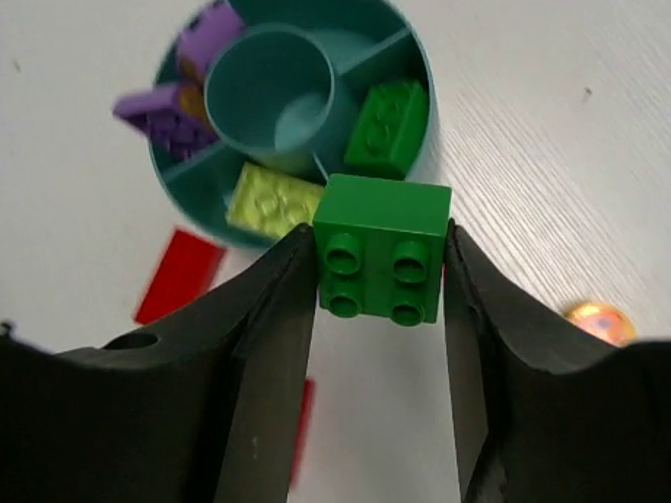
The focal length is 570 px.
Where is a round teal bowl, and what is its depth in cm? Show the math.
Location: (299, 67)
Edge pixels: (152, 162), (417, 37)
Apparent size = √((417 − 152)² + (162 − 37)²) = 293 px
True size ≈ 14.9 cm
Distance from the camera = focal length × true size / apparent size = 570 × 14.9 / 293 = 29.0 cm
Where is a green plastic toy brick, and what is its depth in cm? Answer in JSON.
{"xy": [381, 231], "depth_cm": 13.4}
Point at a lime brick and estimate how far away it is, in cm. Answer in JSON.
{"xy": [270, 201], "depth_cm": 29.6}
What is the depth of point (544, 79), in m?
0.370
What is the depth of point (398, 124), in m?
0.293
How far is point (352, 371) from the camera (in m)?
0.348
